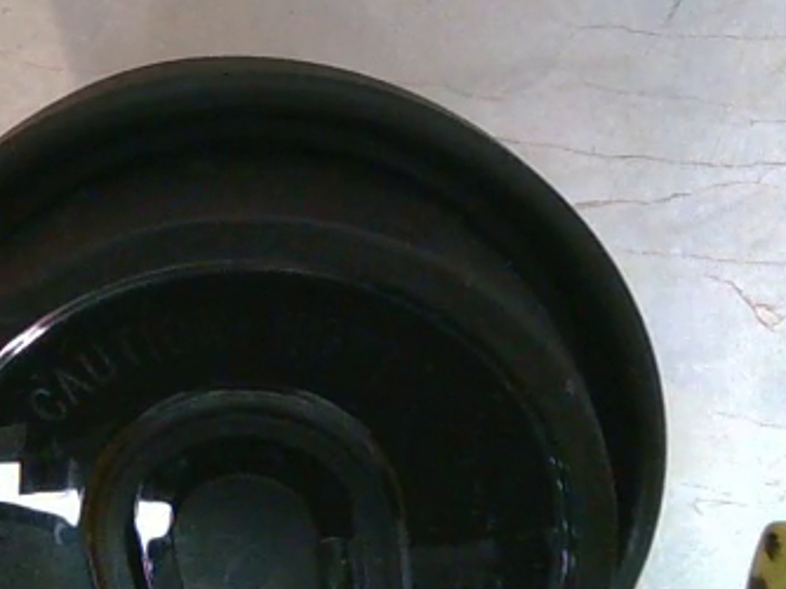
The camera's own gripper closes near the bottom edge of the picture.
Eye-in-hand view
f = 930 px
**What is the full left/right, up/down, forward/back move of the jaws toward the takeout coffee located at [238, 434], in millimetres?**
5 mm left / 19 mm up / 2 mm back

